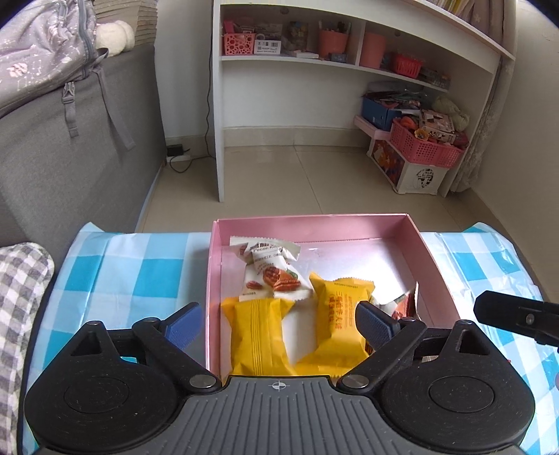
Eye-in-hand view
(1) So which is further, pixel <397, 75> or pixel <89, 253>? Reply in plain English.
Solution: Pixel <397, 75> is further away.
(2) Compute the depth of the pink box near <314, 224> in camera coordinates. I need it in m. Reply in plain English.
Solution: It's roughly 0.316 m from the lens.
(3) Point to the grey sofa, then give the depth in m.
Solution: <70, 158>, 0.334 m
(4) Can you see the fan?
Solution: No
